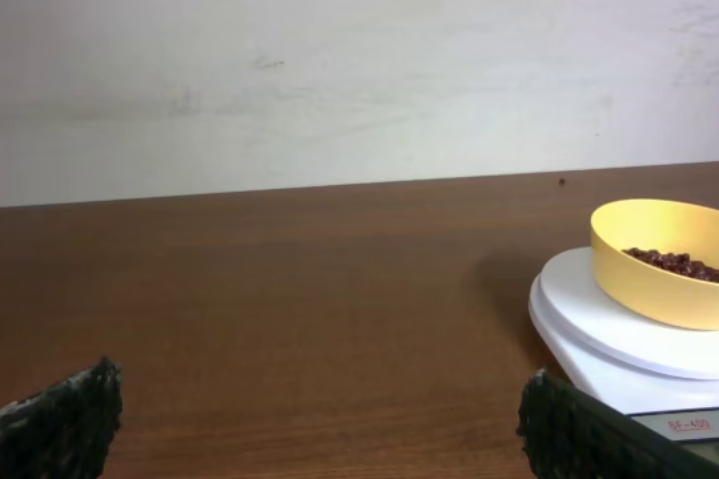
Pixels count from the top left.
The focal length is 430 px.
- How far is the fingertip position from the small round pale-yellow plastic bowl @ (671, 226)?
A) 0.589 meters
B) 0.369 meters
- B
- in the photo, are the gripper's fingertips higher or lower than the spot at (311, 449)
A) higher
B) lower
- A
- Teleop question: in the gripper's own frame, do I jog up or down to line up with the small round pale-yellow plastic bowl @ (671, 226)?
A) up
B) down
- B
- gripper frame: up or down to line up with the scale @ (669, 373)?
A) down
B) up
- A
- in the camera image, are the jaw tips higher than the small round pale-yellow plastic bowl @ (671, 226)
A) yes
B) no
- B
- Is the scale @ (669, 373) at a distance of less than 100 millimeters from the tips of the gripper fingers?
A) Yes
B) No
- B
